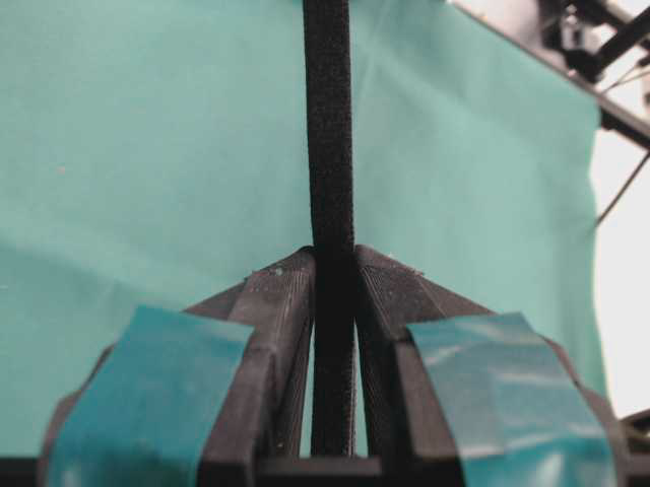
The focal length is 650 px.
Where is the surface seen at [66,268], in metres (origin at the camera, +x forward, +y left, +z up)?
(0.346, 0.133, -0.016)

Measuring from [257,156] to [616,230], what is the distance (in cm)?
39.5

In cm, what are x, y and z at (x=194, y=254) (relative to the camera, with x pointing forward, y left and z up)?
(39.0, 7.2, -0.9)

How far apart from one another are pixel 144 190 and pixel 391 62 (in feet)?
0.915

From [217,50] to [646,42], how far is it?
0.749 metres

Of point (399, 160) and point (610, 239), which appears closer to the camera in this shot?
point (399, 160)

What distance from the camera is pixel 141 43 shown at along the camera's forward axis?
45.3 cm

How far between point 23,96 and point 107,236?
0.101 m

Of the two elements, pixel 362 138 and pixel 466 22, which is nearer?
pixel 362 138

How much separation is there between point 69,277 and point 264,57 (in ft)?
0.816

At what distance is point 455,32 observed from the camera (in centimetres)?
63.3

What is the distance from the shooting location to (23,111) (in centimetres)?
37.7

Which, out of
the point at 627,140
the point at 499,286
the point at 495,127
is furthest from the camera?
the point at 627,140

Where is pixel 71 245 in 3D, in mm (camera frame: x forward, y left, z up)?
(354, 133, -3)

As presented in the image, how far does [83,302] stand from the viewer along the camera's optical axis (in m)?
0.342

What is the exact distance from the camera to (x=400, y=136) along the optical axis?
1.774 ft

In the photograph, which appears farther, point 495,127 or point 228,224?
point 495,127

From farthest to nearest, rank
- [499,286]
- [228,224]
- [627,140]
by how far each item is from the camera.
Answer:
[627,140] > [499,286] > [228,224]

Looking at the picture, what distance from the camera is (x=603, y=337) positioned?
1.804 feet

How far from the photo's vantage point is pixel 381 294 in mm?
110

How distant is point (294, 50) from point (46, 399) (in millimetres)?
339

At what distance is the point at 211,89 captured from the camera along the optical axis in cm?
46.4

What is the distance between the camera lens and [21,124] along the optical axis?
0.372 meters
